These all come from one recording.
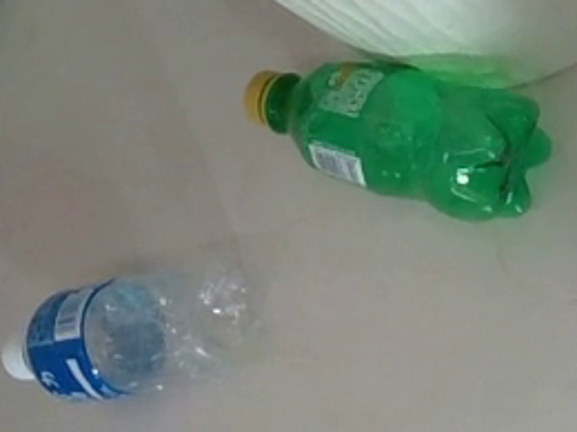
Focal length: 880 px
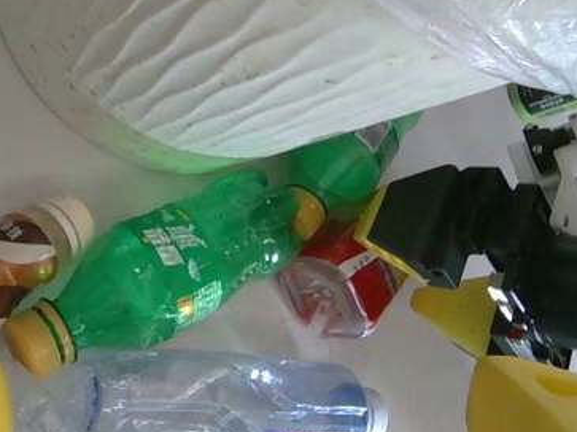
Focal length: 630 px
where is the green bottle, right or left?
left
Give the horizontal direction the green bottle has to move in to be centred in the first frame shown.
left
